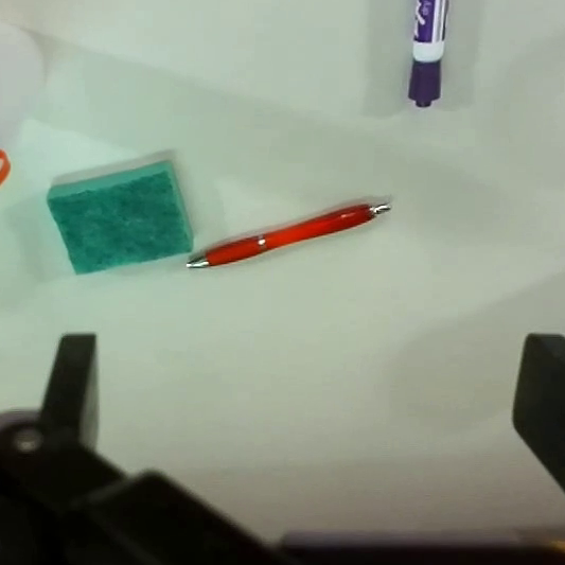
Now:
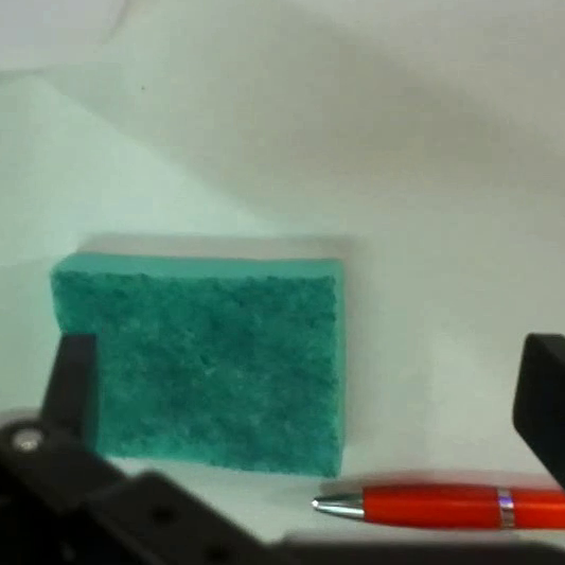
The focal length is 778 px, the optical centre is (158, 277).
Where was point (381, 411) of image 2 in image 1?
[203, 218]
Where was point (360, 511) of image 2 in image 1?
[206, 262]
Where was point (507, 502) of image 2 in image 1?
[261, 241]
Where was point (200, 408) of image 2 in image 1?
[127, 239]
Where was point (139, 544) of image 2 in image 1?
on the gripper
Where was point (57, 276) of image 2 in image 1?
[49, 201]
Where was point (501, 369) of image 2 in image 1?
[246, 186]
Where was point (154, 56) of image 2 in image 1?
[63, 92]
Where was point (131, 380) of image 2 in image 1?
[94, 236]
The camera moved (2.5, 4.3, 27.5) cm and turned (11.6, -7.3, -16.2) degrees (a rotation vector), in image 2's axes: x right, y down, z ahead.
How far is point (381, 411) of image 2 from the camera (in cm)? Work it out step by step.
Match in image 1: (203, 218)
Lens distortion: small
With the camera's turn undone = (203, 218) rotated by (-11.6, 7.3, 16.2) degrees = (296, 404)
Parallax in x = 296 - 381 = -85 px
Pixels from centre = 296 - 158 = 138 px
Depth = (focal length × move right - pixels from centre × move ahead) / parallax = (778 × 2.5 - 138 × 27.5) / (-85) = (1945 - 3795) / (-85) = -1850 / (-85) = 21.8 cm
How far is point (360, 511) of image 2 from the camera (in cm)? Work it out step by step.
Match in image 1: (206, 262)
Lens distortion: small
With the camera's turn undone = (206, 262) rotated by (-11.6, 7.3, 16.2) degrees = (287, 449)
Parallax in x = 287 - 360 = -73 px
Pixels from centre = 287 - 158 = 129 px
Depth = (focal length × move right - pixels from centre × move ahead) / parallax = (778 × 2.5 - 129 × 27.5) / (-73) = (1945 - 3547.5) / (-73) = -1602.5 / (-73) = 22.0 cm
